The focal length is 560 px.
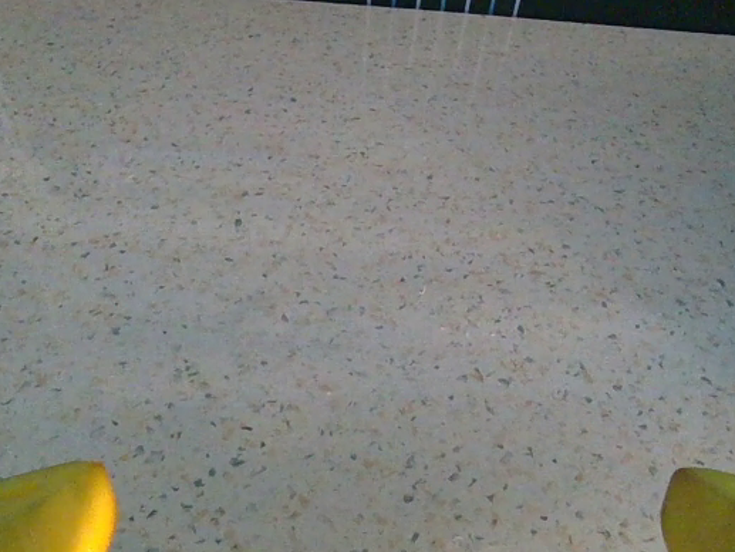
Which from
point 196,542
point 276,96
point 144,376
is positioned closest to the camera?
point 196,542

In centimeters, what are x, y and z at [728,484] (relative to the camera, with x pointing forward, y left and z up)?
(7.9, -5.3, -3.1)

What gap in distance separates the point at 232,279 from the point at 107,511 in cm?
13.1

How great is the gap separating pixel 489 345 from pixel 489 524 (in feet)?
0.216

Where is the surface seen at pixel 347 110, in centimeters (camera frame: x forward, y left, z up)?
(30.9, 1.1, 9.1)

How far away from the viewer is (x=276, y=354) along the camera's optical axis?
0.194 m

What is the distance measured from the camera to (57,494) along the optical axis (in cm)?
7.9

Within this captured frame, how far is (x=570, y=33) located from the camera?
403 millimetres

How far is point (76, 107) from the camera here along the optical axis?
0.966 ft

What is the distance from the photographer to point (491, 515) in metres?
0.160

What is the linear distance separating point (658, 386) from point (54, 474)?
0.189 meters

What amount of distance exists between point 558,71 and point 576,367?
235 millimetres

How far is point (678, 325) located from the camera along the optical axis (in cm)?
21.5

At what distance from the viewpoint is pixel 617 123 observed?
32.0 cm

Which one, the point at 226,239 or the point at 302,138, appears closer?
the point at 226,239

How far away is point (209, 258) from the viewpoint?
0.225 m

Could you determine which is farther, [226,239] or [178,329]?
[226,239]

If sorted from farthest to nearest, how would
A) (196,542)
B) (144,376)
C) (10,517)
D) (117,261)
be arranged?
(117,261) > (144,376) > (196,542) > (10,517)

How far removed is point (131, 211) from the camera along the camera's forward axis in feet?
0.791

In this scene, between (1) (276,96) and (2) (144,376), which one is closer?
(2) (144,376)

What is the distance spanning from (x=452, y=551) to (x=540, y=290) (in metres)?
0.111

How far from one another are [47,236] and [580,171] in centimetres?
25.0

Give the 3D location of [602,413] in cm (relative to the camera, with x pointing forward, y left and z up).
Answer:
(18.6, -8.0, -4.7)
